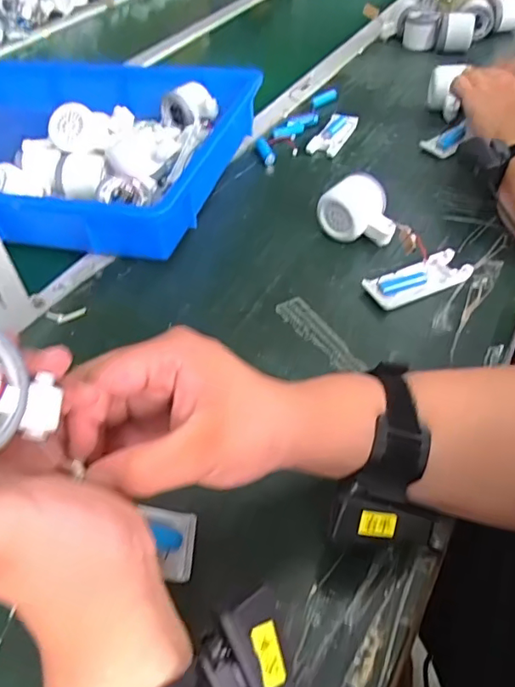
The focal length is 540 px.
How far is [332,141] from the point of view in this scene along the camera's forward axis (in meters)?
0.73

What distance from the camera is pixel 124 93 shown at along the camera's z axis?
81.2 cm

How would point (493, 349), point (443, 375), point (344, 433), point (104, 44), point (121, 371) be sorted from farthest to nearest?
1. point (104, 44)
2. point (493, 349)
3. point (443, 375)
4. point (344, 433)
5. point (121, 371)

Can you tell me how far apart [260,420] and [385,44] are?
97.2cm

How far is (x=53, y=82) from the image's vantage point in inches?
32.50

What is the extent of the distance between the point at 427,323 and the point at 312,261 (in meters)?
0.14

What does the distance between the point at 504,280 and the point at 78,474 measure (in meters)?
0.45

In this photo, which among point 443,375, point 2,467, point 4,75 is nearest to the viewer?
point 2,467

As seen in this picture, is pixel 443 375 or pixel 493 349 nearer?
pixel 443 375

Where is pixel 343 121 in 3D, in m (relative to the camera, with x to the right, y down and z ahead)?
(0.122, -0.315, 0.764)

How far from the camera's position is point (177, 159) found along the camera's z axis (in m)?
0.66

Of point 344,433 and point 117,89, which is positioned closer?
point 344,433

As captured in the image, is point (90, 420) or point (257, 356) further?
point (257, 356)

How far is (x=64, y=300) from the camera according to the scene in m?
0.54

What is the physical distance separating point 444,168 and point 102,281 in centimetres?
46.4

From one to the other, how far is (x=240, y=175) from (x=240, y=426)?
1.578 feet

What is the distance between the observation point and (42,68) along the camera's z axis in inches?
32.67

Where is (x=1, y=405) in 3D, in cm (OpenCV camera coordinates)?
(-10.3, 2.5, 21.6)

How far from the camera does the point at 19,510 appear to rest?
186 millimetres

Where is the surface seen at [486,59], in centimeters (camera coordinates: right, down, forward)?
(42.7, -53.0, 100.5)

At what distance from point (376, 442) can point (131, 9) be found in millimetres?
1496

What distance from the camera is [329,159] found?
0.73m

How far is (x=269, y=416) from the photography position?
29.0cm
